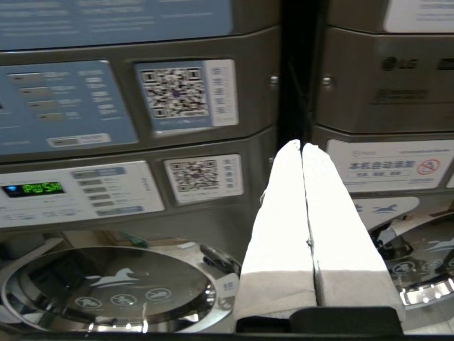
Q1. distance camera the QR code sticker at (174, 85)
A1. 33.6 cm.

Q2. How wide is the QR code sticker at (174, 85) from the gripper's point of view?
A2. 6.3 cm.

